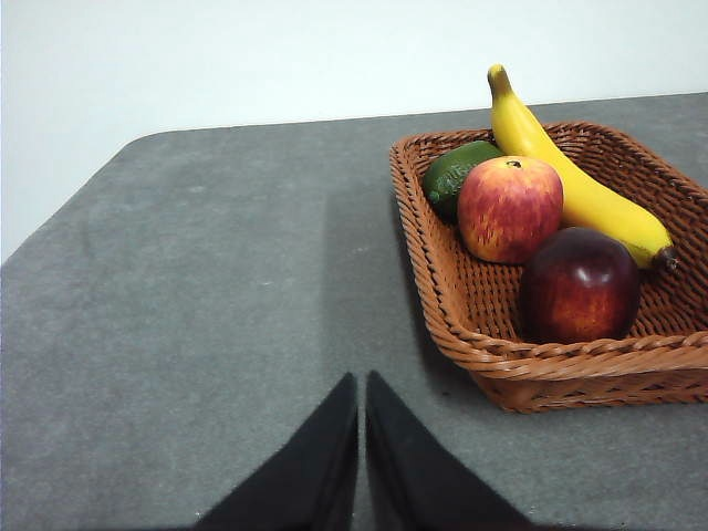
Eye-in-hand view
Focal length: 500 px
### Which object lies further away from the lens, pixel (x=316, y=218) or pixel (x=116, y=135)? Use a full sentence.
Between pixel (x=316, y=218) and pixel (x=116, y=135), the object deeper in the scene is pixel (x=116, y=135).

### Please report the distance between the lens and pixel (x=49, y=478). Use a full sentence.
The camera's distance to pixel (x=49, y=478) comes out to 24.2 centimetres.

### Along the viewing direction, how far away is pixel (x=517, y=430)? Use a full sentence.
Pixel (x=517, y=430) lies at roughly 25.1 centimetres from the camera.

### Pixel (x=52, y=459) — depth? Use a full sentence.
The z-distance from the camera to pixel (x=52, y=459) is 25.1 centimetres.

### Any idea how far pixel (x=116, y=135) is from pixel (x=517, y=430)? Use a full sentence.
The actual distance between pixel (x=116, y=135) and pixel (x=517, y=430) is close to 66.1 centimetres.

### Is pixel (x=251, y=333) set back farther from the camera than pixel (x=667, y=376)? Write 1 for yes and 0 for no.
1

